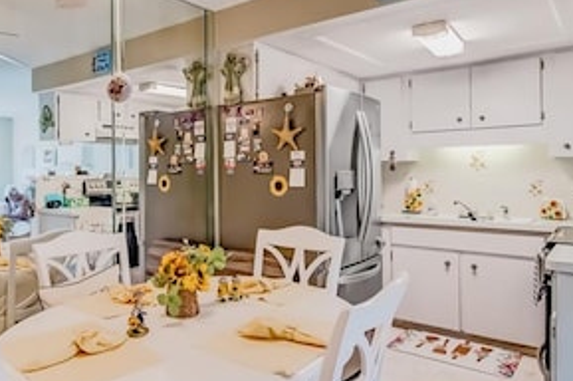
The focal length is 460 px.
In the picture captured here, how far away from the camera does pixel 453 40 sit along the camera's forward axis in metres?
3.28

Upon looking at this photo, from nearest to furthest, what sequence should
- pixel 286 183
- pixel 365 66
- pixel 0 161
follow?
pixel 0 161, pixel 286 183, pixel 365 66

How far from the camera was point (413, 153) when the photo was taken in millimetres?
4543

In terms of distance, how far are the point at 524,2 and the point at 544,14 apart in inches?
12.0

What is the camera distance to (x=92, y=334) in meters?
1.31

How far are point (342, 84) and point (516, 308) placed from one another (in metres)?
2.26

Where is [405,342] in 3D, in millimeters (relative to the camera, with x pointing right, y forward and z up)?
(843, 3775, -1151)

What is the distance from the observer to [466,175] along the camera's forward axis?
14.7 ft

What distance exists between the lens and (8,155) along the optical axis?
2091mm

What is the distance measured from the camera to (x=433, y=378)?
3164 mm

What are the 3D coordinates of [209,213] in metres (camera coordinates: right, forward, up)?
(-0.60, 3.29, -0.16)

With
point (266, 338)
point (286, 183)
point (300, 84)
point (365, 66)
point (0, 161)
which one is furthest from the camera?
point (365, 66)

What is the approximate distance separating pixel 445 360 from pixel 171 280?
2509 millimetres

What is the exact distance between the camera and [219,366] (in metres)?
1.26

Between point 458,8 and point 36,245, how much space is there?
8.61 ft

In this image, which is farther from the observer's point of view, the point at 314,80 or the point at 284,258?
the point at 314,80

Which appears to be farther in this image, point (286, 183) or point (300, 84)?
point (300, 84)

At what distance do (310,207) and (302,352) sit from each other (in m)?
1.56

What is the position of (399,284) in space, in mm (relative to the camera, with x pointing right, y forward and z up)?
(295, 1384, -262)

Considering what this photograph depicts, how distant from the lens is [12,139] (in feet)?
6.90

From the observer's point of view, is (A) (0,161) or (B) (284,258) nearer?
(A) (0,161)

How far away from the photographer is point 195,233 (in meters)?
3.23

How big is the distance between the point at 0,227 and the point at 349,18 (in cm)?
221
